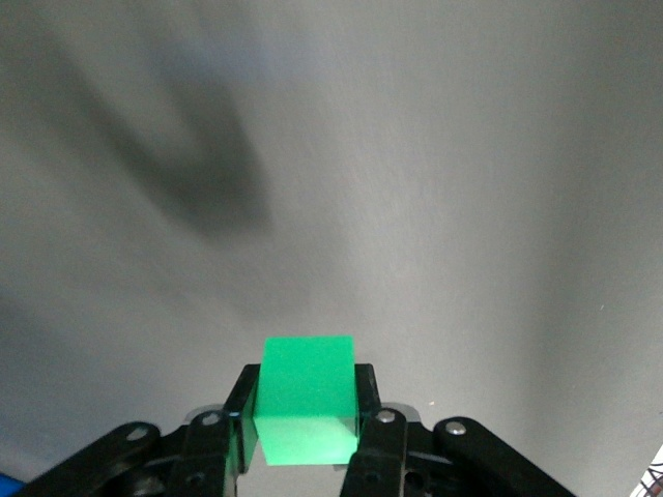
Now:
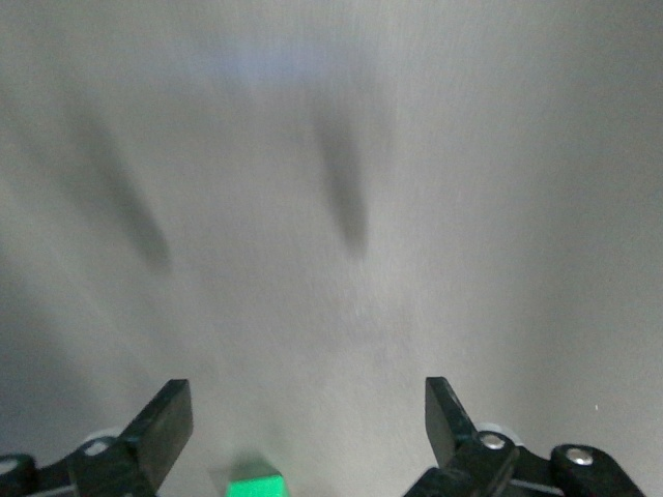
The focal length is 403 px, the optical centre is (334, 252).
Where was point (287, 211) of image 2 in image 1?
[347, 208]
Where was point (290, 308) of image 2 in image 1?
[353, 279]
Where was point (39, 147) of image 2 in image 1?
[137, 194]
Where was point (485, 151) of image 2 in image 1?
[512, 133]
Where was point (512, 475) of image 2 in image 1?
on the gripper
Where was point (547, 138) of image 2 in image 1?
[566, 113]
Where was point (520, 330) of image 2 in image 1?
[541, 265]
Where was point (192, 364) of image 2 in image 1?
[277, 333]
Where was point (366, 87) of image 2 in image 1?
[409, 98]
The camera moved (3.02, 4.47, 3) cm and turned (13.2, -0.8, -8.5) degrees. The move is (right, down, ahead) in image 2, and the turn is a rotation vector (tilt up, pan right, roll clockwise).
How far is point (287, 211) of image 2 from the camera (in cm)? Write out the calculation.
Match in image 1: (347, 208)
Lens distortion: small
Corrected for the turn = (347, 208) rotated by (-13.2, 0.8, 8.5) degrees = (352, 304)
Disparity in y = 304 − 211 = 93 px
Pixels from centre = 304 − 252 = 52 px
Depth = (focal length × move down − pixels from centre × move ahead) / disparity = (403 × 4.47 − 52 × 3) / 93 = (1801.41 − 156) / 93 = 1645.41 / 93 = 17.7 cm
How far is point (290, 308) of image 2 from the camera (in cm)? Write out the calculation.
Match in image 1: (353, 279)
Lens distortion: small
Corrected for the turn = (353, 279) rotated by (-13.2, 0.8, 8.5) degrees = (348, 378)
Disparity in y = 378 − 308 = 70 px
Pixels from centre = 378 − 252 = 126 px
Depth = (focal length × move down − pixels from centre × move ahead) / disparity = (403 × 4.47 − 126 × 3) / 70 = (1801.41 − 378) / 70 = 1423.41 / 70 = 20.3 cm
